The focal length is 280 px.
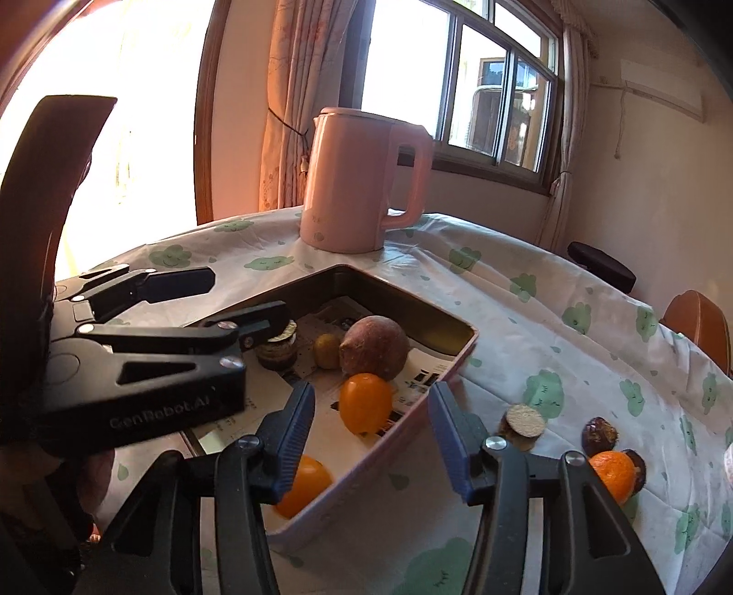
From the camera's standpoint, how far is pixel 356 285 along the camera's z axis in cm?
27.6

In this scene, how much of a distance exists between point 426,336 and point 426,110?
1.416 m

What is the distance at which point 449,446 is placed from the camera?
3.28 inches

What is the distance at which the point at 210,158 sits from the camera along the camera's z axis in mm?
773

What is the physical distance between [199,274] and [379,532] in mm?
191

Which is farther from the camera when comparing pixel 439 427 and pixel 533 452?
pixel 533 452

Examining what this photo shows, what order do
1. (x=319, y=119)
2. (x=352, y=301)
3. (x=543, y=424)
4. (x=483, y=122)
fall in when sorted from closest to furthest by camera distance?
(x=543, y=424)
(x=352, y=301)
(x=319, y=119)
(x=483, y=122)

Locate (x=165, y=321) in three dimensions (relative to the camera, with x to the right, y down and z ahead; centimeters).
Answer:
(-21.1, 0.6, 23.5)

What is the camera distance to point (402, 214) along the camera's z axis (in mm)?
396

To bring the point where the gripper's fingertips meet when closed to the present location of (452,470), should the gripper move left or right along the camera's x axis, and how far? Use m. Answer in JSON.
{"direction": "right", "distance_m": 0.025}

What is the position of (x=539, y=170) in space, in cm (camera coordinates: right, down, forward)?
(132.1, -112.2, 167.6)

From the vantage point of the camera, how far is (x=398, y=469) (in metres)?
0.152

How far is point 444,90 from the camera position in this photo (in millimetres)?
1078

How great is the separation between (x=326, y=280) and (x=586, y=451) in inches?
11.02

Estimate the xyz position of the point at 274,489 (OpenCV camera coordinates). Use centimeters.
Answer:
(-2.6, 4.7, 6.3)

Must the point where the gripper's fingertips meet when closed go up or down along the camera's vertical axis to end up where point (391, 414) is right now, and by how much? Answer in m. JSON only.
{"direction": "down", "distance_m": 0.031}

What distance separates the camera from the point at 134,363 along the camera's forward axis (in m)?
0.062

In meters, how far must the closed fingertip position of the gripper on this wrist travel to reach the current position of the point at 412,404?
0.074

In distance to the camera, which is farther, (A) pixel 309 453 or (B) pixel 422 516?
(A) pixel 309 453

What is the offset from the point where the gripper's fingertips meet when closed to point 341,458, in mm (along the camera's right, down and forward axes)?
(-18, 50, 24)

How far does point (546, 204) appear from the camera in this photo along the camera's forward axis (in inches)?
71.70

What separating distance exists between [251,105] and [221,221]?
26.29 inches

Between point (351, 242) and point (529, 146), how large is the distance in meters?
2.054

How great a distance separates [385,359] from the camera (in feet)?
0.596

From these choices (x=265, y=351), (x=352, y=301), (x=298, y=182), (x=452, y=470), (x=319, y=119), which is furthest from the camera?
(x=298, y=182)

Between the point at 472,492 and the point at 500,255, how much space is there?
38.6 centimetres

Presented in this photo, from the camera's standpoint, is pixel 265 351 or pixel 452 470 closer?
pixel 452 470
